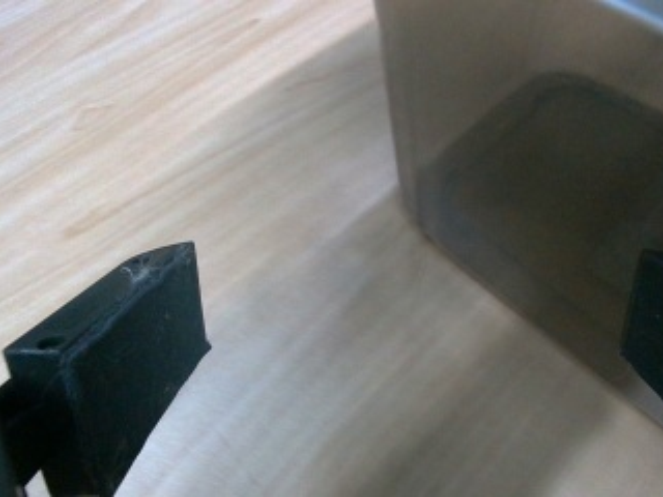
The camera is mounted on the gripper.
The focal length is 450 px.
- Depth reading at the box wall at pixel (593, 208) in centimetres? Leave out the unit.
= 8.9
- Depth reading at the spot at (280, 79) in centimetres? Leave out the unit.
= 23.1
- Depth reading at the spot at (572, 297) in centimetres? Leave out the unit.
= 11.6
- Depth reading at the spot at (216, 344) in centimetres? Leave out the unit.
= 16.5
